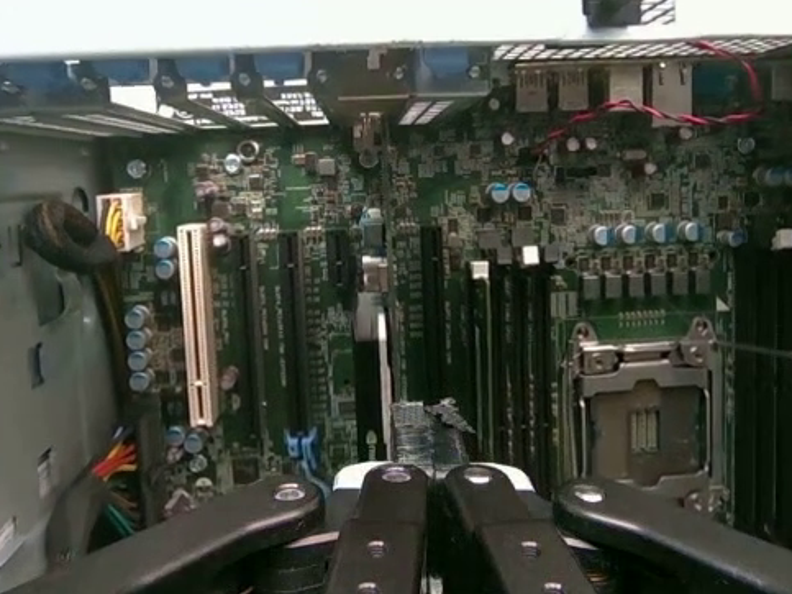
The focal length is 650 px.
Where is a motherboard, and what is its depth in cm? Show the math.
Pixel: (515, 265)
Edge pixels: (125, 287), (733, 287)
Apparent size = 733 - 125 = 608 px
Real size ~ 27.3 cm
Distance from the camera = focal length * real size / apparent size = 650 * 27.3 / 608 = 29.2 cm
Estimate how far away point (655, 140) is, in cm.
28.7
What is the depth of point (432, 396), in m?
0.286
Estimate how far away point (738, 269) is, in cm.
29.3
